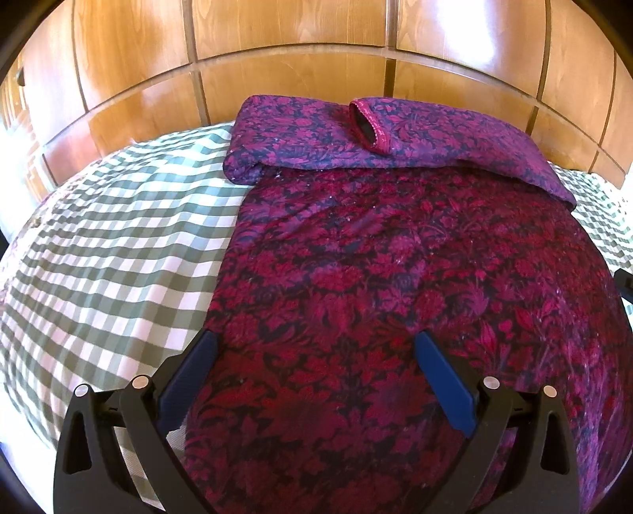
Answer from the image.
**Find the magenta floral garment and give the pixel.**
(396, 277)

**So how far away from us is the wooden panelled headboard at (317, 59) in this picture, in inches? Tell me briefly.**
Roughly 13.2 in.

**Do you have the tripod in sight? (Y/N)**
N

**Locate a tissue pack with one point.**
I don't see the tissue pack anywhere in the frame.

